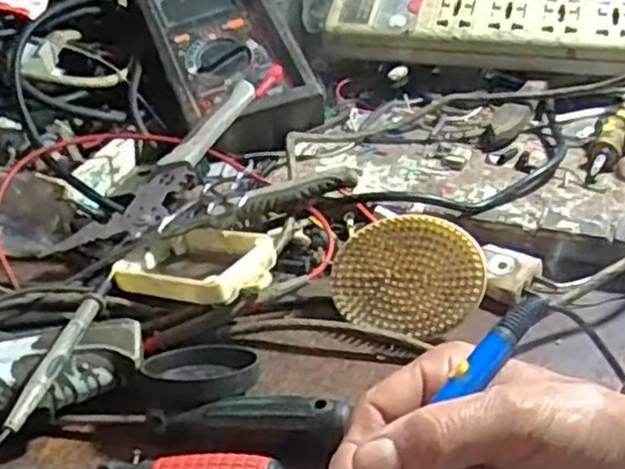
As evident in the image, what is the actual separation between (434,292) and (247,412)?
0.139m

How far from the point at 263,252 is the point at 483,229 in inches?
5.89

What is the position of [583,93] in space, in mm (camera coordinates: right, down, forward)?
(226, -118, 611)

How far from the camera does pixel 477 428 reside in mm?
267

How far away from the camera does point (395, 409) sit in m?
0.302

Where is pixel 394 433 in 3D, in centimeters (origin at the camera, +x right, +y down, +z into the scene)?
(3.0, 7.2, 27.1)

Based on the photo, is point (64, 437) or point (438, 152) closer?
point (64, 437)

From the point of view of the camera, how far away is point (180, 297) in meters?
0.446

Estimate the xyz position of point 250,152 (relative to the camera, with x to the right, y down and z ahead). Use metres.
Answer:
(-0.050, -0.066, 0.617)

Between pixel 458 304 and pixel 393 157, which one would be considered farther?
pixel 393 157

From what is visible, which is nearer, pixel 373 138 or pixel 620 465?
pixel 620 465

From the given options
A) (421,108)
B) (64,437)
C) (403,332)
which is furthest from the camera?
(421,108)

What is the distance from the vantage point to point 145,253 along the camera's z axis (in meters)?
0.490

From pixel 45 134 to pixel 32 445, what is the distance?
0.275m

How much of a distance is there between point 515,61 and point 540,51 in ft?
0.092

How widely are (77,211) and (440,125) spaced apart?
294mm

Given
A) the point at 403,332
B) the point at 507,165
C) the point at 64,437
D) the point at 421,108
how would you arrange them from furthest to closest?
the point at 421,108 → the point at 507,165 → the point at 403,332 → the point at 64,437

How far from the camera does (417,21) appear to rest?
67.0cm

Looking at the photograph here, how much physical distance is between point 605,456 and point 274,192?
0.284m

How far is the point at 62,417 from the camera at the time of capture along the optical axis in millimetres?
395

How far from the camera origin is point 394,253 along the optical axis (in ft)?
1.500

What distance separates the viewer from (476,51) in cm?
67.2

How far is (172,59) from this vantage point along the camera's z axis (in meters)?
0.633
